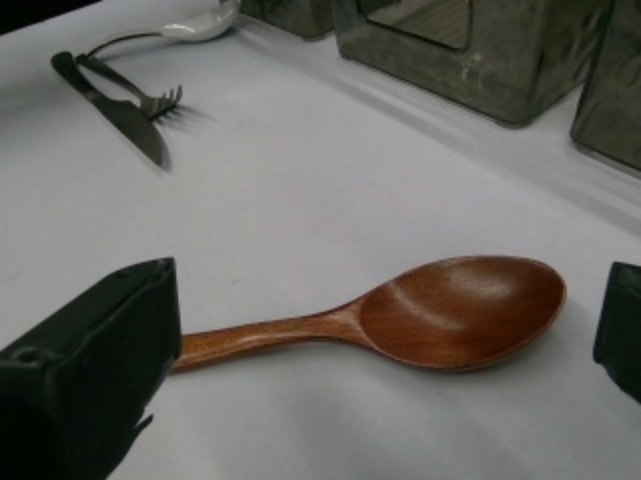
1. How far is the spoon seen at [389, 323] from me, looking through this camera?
14.5 centimeters
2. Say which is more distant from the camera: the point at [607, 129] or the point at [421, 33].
the point at [421, 33]
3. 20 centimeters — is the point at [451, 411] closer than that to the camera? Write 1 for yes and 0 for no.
1
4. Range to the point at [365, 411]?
13.7 centimeters
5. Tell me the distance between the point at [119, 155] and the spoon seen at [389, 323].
20.5 centimeters
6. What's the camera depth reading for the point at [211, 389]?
15.3 centimeters
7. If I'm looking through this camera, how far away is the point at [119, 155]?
26.7 centimeters
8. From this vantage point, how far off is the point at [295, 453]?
13.3 centimeters
